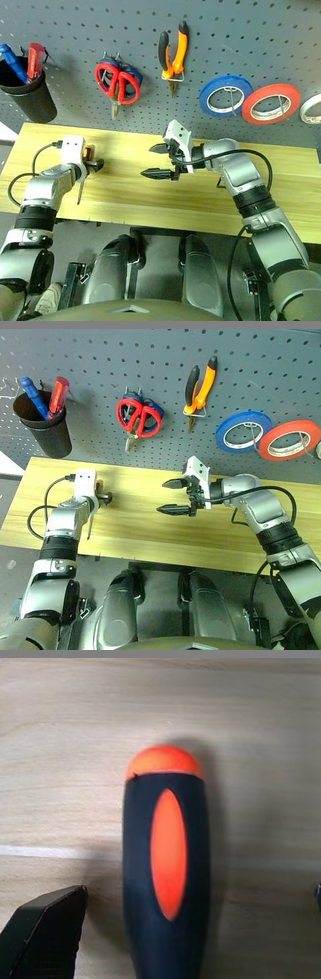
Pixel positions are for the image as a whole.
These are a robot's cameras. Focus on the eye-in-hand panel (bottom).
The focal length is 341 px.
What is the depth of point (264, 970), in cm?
10.2
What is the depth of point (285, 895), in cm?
10.7
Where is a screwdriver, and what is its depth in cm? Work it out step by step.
Location: (164, 907)
Opposite edges: (124, 907), (208, 907)
Span in the image = 208 − 124 = 84 px
Physical span ≈ 2.3 cm
Distance = focal length × physical span / span in the image = 341 × 2.3 / 84 = 9.3 cm
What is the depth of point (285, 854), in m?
0.108
